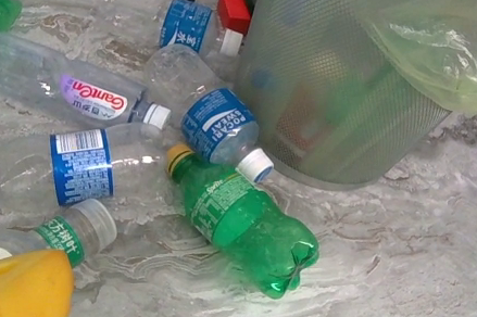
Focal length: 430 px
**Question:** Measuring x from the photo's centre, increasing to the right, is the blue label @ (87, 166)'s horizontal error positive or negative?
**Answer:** Negative.

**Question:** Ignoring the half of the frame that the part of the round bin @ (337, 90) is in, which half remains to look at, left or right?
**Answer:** Left.

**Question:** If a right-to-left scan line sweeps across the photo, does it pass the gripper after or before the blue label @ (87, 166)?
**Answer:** Before.

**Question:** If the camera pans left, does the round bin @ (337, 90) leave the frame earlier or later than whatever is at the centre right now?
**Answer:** Earlier.

